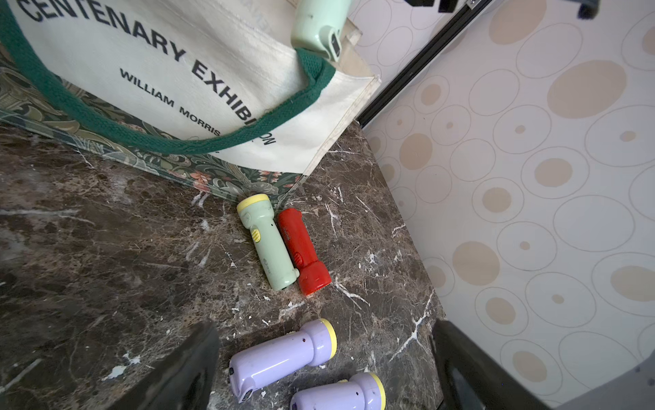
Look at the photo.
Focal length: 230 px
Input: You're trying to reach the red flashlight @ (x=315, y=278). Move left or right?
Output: left
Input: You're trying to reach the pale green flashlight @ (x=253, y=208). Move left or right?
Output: left
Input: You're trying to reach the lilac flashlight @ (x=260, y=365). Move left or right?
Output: left
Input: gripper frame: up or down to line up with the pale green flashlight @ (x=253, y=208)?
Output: down
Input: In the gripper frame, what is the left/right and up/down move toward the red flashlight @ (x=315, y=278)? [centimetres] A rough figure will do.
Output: left 1 centimetre / down 14 centimetres
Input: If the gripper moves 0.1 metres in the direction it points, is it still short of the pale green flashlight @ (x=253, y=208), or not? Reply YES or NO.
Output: YES
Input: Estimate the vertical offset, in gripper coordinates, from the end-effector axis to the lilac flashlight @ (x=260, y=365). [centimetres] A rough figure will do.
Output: down 15 centimetres
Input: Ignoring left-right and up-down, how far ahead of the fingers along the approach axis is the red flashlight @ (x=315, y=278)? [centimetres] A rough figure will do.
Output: 18 centimetres
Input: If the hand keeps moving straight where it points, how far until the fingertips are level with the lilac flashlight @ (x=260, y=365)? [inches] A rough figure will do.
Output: 3 inches
